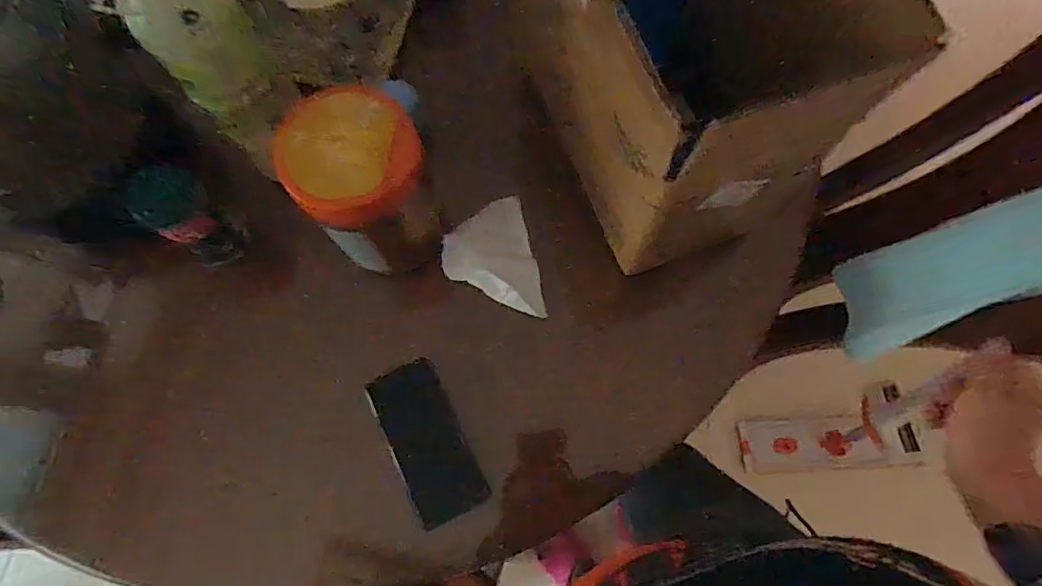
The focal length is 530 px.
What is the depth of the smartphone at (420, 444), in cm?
57.6
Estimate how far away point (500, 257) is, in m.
0.60
